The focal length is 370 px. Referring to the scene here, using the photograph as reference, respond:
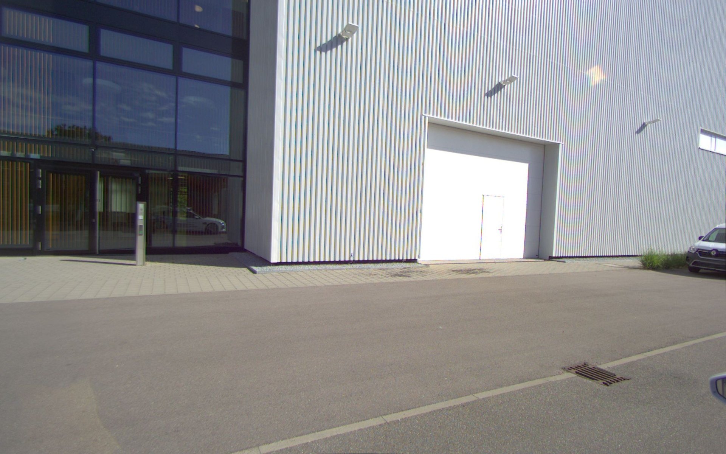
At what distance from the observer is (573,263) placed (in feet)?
42.8

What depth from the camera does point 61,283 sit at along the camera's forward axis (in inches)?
256

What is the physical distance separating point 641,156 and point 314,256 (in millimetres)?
16566

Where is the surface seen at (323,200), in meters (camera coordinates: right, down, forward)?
(-1.15, -0.75, 9.96)

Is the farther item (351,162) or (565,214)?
(565,214)

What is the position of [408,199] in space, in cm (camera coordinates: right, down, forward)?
(129, -86, 1128)

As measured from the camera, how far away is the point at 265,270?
867 cm

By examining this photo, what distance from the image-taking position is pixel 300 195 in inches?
379

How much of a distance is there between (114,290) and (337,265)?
4898 millimetres

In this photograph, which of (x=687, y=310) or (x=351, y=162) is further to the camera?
(x=351, y=162)

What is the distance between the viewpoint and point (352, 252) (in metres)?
10.5

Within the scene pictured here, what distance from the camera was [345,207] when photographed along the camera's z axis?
33.6 ft

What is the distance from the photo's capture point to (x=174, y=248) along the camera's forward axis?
11.8 metres

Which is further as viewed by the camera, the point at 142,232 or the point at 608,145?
the point at 608,145

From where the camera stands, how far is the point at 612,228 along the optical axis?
16604 mm

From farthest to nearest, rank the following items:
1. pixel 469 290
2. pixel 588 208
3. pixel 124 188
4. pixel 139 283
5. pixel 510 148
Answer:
pixel 588 208 > pixel 510 148 > pixel 124 188 > pixel 469 290 > pixel 139 283

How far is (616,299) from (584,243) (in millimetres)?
8971

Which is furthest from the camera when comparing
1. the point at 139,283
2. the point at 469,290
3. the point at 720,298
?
the point at 720,298

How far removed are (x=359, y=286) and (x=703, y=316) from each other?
630cm

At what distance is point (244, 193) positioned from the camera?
1252 centimetres

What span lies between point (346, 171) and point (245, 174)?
161 inches

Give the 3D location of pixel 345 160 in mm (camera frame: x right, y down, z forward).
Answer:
(-574, -1831, 10202)

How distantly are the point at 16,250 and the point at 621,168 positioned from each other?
2206 cm
